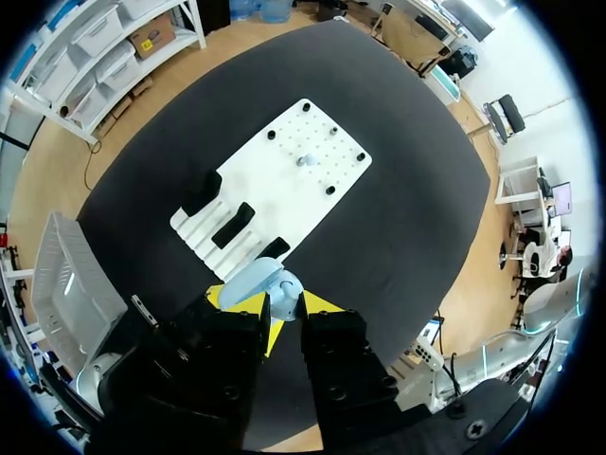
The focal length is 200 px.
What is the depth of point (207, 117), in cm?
27.8
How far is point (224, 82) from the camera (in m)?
0.28
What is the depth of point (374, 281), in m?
0.30
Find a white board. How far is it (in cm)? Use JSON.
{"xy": [289, 199], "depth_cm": 28.1}
